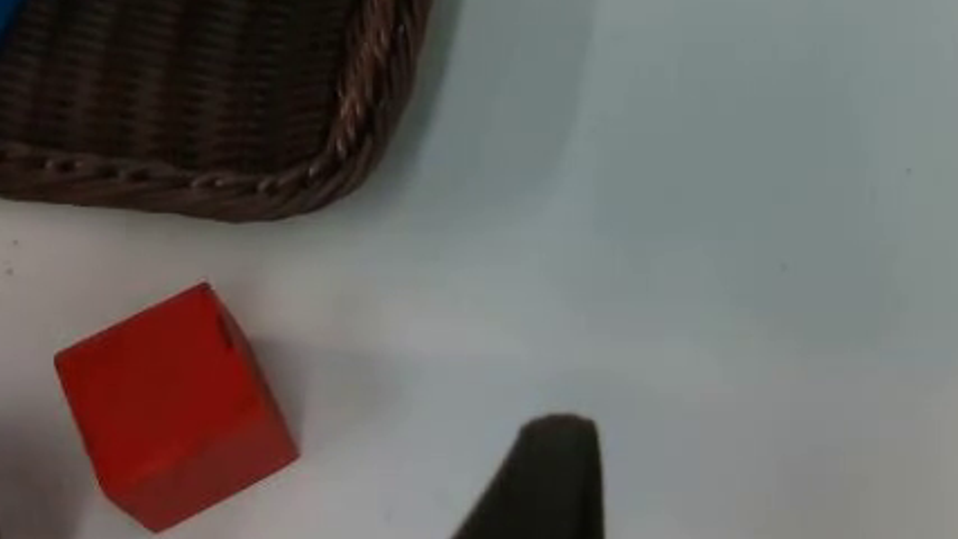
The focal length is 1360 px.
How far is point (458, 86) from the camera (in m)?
0.518
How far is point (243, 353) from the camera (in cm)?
41.9
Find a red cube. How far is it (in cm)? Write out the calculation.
Position in the image: (178, 403)
Edges: (128, 319), (217, 501)
Size in the image = √((217 - 128)² + (501 - 319)²) = 203 px
Actual size ≈ 6.4 cm
Depth = focal length · actual size / size in the image = 1360 · 6.4 / 203 = 42.9 cm
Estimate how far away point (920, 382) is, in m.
0.458
